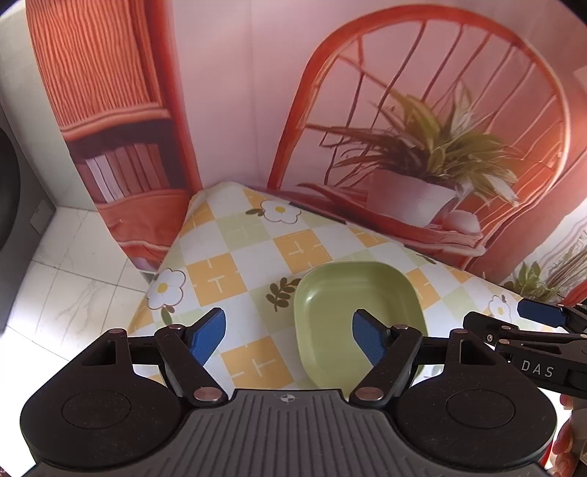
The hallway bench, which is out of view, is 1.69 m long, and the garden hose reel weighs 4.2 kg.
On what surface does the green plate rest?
It rests on a table covered with a patterned cloth.
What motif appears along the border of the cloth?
White flowers with leaves
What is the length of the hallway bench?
1.69 m
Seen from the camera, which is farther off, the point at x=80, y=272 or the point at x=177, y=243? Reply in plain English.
Between the point at x=177, y=243 and the point at x=80, y=272, the one that lies farther from the camera is the point at x=80, y=272.
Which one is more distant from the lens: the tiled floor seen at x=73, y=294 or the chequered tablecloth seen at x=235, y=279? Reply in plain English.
In terms of distance to the camera, between the tiled floor seen at x=73, y=294 and the chequered tablecloth seen at x=235, y=279 the larger belongs to the tiled floor.
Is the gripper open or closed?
Open
